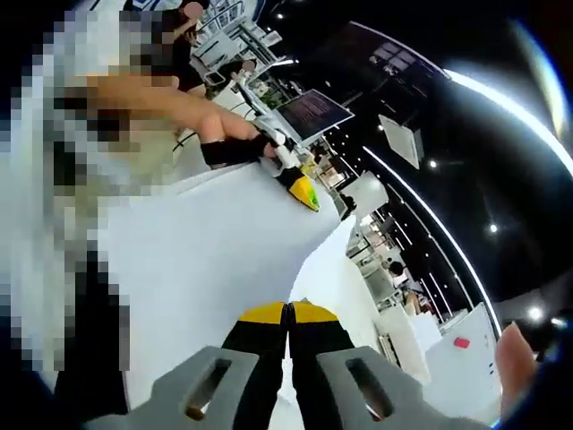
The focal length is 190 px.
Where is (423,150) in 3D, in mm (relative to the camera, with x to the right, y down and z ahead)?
(2488, -1216, 2593)

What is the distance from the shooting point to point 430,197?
3386 millimetres

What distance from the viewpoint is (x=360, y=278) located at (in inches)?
40.47

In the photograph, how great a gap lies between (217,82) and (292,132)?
289.1cm

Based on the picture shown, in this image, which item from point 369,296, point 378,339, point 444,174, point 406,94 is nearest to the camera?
point 406,94

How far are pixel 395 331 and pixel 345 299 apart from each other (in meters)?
0.366

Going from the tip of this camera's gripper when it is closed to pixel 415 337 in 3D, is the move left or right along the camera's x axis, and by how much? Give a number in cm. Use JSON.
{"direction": "right", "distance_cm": 51.5}

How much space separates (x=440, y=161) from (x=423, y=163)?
1.454 feet

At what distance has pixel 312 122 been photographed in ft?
2.154

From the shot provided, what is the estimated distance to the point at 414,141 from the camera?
238.8 cm

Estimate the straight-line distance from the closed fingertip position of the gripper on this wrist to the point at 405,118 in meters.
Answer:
0.701

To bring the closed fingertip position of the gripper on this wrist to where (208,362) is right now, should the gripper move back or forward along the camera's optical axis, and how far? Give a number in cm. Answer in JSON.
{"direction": "back", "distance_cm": 7.8}

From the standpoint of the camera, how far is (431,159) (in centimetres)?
258.5

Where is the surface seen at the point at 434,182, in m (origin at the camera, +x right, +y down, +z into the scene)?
(2.996, -0.722, 2.902)

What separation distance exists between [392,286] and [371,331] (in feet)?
5.959

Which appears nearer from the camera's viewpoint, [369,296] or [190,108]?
[190,108]

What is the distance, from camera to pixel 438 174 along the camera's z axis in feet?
8.642

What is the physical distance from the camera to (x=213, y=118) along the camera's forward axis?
0.718 ft

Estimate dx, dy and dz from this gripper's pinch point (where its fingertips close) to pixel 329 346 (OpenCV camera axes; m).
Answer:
(0.006, -0.002, -0.064)

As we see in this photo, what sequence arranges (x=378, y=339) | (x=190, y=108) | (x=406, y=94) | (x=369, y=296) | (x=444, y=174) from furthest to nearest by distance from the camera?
(x=444, y=174) → (x=369, y=296) → (x=378, y=339) → (x=406, y=94) → (x=190, y=108)

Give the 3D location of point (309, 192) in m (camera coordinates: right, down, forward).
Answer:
(0.030, -0.034, 0.246)

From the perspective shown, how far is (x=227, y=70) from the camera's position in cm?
241.3

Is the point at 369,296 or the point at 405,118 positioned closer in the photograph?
the point at 405,118

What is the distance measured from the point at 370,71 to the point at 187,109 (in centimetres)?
74.2

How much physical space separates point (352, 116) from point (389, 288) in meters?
2.190

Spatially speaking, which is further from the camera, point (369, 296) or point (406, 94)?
point (369, 296)

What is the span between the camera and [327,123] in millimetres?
625
